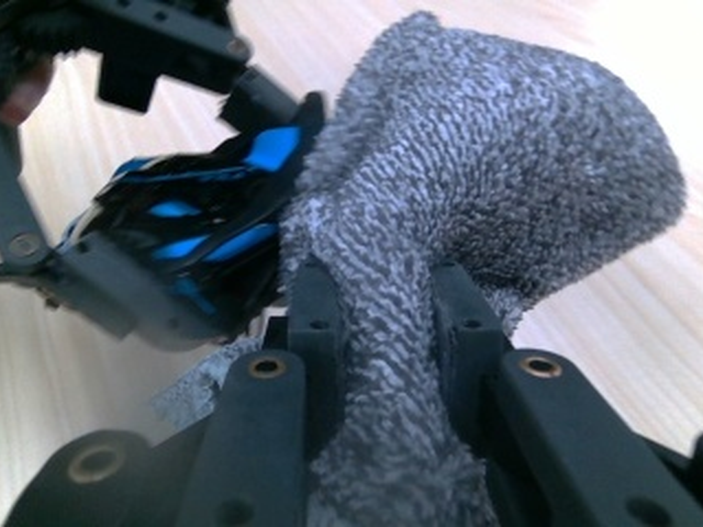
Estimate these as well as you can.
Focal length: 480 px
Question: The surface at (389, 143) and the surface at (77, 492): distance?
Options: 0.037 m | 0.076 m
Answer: 0.076 m

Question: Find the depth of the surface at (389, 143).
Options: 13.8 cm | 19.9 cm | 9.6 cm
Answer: 9.6 cm

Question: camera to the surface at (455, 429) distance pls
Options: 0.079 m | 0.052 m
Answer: 0.079 m

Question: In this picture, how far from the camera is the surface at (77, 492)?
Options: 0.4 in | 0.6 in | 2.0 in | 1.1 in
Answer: 2.0 in

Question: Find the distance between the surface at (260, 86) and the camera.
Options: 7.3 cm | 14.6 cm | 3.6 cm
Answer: 14.6 cm

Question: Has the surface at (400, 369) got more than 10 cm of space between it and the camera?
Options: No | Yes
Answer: No

